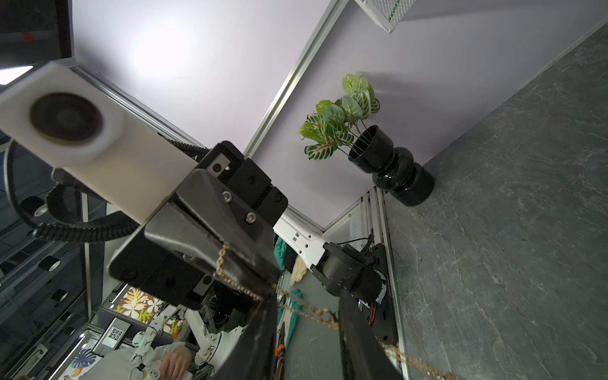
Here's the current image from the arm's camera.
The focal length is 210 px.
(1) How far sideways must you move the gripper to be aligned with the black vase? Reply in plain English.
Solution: 0.198 m to the right, more or less.
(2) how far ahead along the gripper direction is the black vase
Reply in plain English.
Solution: 0.353 m.
